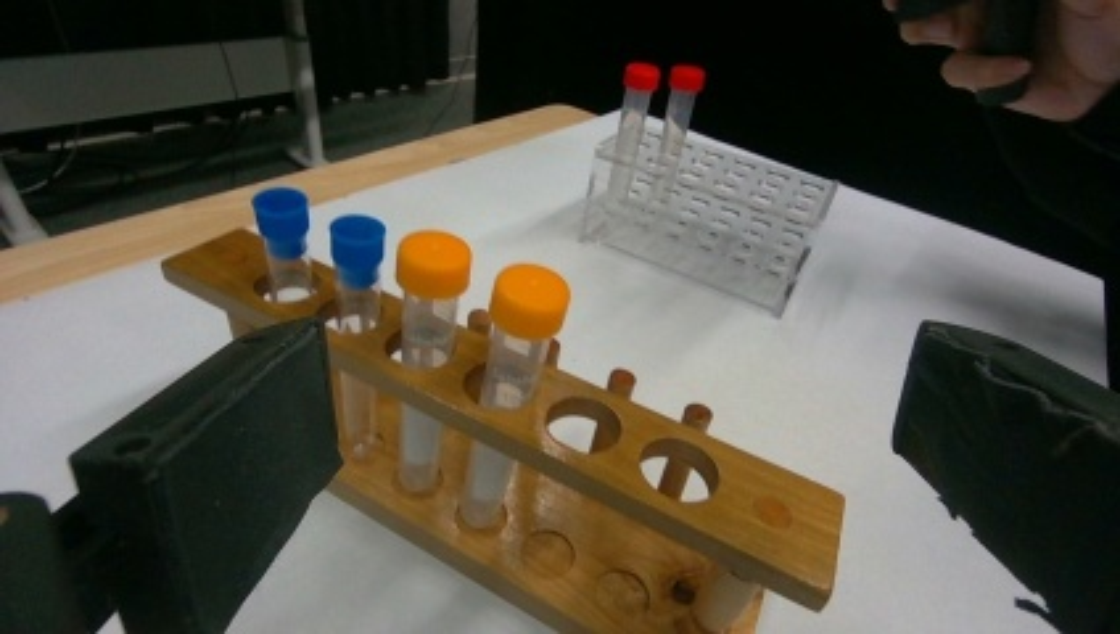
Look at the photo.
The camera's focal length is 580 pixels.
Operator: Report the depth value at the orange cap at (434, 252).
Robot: ~16.2 cm.
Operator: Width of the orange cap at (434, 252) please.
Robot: ~2.0 cm.
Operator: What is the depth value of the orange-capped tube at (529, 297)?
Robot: ~15.2 cm.
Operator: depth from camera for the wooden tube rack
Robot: ~21.6 cm.
